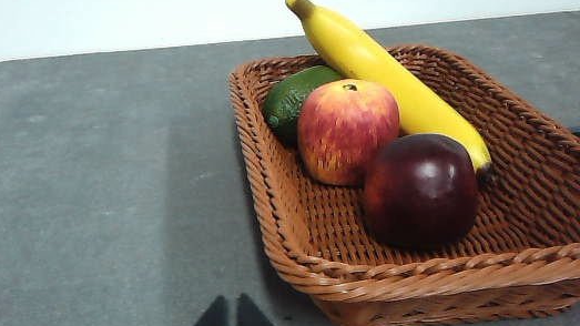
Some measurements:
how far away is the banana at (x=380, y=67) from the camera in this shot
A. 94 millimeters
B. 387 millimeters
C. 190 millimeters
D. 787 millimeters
B
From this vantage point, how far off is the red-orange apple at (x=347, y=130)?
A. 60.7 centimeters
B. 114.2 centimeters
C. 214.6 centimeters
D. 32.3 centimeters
D
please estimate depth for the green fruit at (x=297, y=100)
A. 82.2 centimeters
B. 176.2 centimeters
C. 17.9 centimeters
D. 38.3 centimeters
D
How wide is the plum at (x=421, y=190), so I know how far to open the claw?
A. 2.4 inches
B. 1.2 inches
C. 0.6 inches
A
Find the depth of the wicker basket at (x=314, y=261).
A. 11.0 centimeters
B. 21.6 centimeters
B
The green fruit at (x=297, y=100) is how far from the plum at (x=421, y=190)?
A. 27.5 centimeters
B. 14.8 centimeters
B
